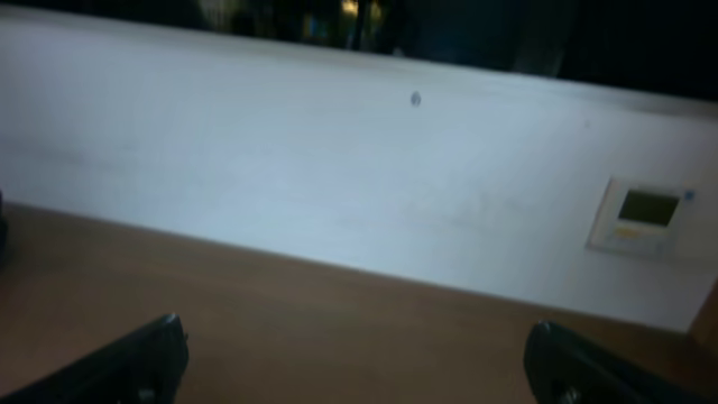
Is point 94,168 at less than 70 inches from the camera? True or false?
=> true
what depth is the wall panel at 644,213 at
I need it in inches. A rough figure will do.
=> approx. 23 inches
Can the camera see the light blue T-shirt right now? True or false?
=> false
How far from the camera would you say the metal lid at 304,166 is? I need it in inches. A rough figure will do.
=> There isn't a metal lid in this view.
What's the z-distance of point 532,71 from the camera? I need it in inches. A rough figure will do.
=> approx. 22 inches
